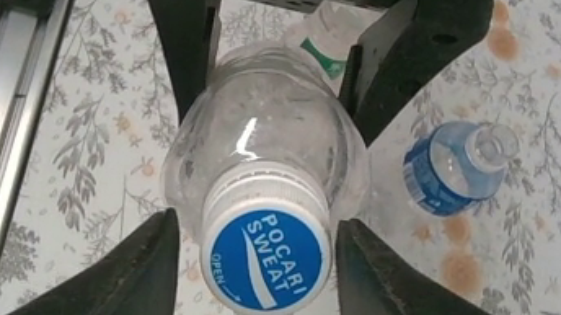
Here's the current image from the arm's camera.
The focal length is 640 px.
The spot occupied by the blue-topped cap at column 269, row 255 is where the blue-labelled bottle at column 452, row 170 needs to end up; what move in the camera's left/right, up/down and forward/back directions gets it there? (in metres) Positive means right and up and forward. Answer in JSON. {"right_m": -0.134, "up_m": -0.008, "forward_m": -0.319}
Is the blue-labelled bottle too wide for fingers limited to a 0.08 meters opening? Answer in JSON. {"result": false}
